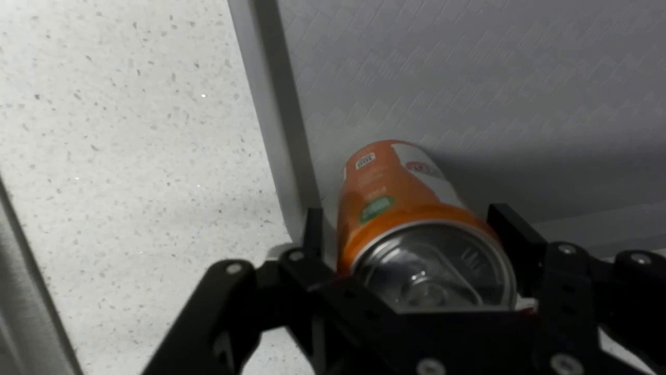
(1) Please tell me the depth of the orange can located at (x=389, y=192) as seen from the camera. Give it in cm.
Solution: 14.5 centimetres
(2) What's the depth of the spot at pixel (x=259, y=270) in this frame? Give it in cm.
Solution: 12.2 centimetres
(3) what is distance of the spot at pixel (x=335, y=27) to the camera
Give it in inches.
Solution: 7.6 inches
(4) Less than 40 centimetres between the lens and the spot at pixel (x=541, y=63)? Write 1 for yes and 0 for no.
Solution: 1
